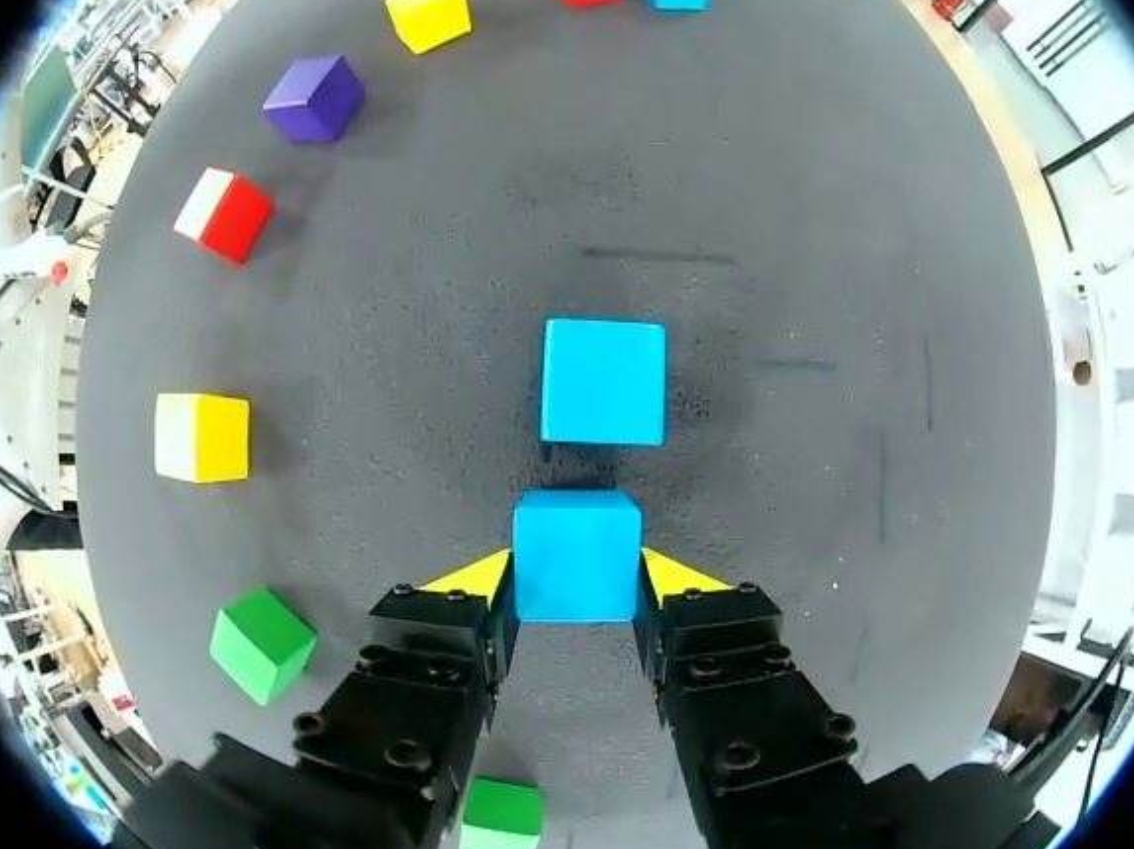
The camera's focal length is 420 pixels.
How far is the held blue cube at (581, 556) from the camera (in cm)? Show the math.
True size ≈ 2.9 cm
Opposite edges: (512, 555), (641, 558)
Apparent size = √((641 - 512)² + (558 - 555)²) = 129 px
Distance from the camera = focal length · true size / apparent size = 420 · 2.9 / 129 = 9.4 cm
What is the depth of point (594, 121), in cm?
13.7
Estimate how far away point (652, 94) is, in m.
0.139
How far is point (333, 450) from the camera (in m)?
0.124
